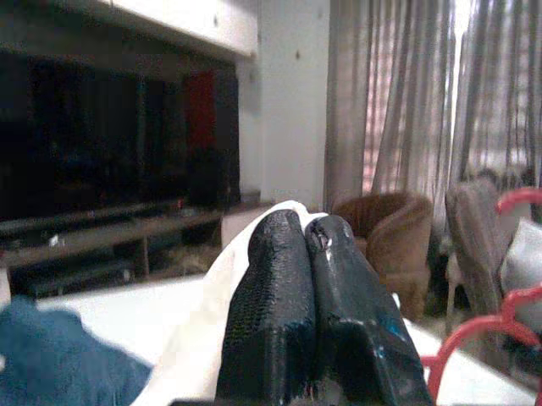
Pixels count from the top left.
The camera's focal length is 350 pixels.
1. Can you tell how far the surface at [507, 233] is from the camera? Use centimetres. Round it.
I'd say 88 centimetres.
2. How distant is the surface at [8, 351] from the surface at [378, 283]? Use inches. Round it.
Roughly 18 inches in a straight line.
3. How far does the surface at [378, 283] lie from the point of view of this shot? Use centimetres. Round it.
The camera is 7 centimetres from the surface at [378, 283].
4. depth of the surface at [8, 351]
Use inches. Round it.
About 15 inches from the camera.
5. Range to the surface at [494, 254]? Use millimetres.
Somewhere near 832 millimetres.
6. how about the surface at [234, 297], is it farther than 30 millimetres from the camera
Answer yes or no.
Yes
